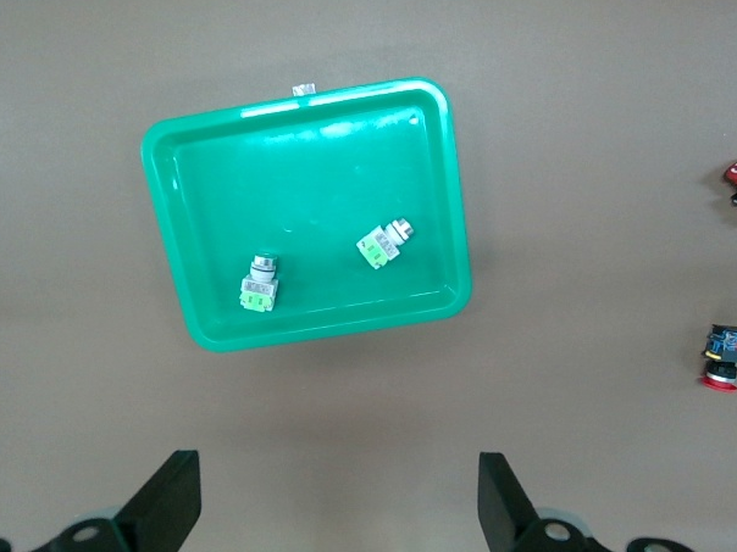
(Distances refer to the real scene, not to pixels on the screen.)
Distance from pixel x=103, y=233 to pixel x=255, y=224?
17.9 centimeters
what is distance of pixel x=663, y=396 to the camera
60.0 centimeters
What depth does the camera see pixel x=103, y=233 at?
55.0 centimeters
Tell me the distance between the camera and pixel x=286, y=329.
55.2 centimeters
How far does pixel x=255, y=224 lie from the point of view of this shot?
54.8 centimeters
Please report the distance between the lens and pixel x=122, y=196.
54.1 centimeters
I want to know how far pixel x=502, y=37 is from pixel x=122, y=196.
45.6 centimeters
